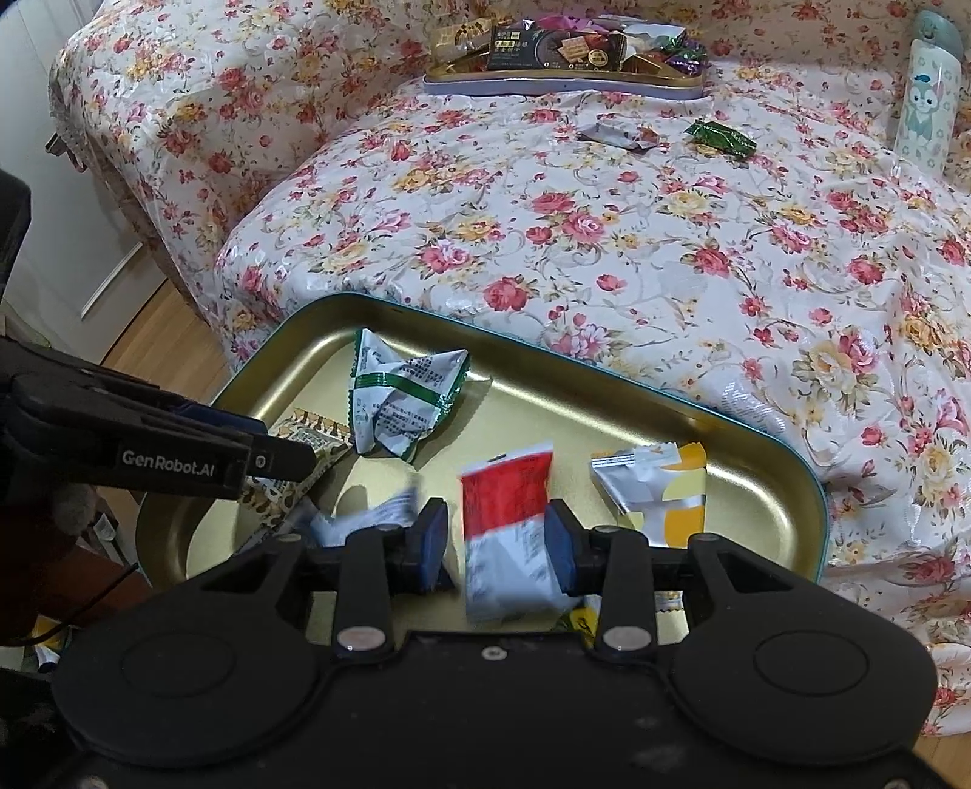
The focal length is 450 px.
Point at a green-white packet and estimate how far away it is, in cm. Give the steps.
Position in the image: (399, 398)
Opposite edges: (350, 388), (449, 409)
Apparent size = √((449 - 350)² + (409 - 388)²) = 101 px
Physical size ≈ 5.3 cm
Depth = focal length · physical size / apparent size = 450 · 5.3 / 101 = 23.6 cm
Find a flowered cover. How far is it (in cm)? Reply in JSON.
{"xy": [790, 289], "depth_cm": 21.0}
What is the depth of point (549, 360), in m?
0.216
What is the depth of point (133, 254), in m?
1.227
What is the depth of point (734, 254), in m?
0.230
